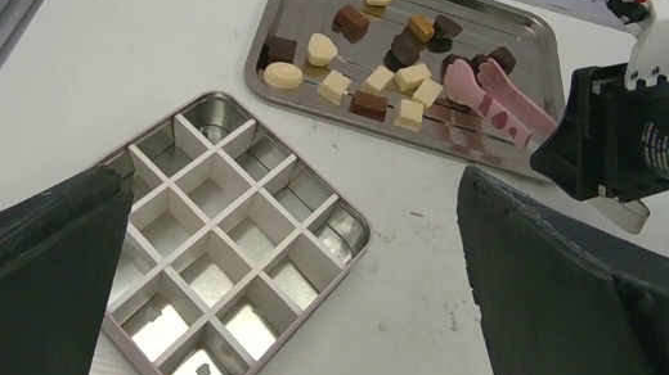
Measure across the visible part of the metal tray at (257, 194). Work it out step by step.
Real size ≈ 18.9 cm
Edges: (112, 338), (289, 148)
Size in pixels = √((289 - 112)² + (338 - 148)²) = 260 px
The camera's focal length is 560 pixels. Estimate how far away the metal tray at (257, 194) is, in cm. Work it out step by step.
Depth = focal length · real size / size in pixels = 560 · 18.9 / 260 = 40.7 cm
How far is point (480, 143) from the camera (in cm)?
56.8
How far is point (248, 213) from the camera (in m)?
0.446
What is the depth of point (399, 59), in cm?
60.3
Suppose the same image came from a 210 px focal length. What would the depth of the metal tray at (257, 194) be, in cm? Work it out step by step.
Depth = focal length · real size / size in pixels = 210 · 18.9 / 260 = 15.3 cm
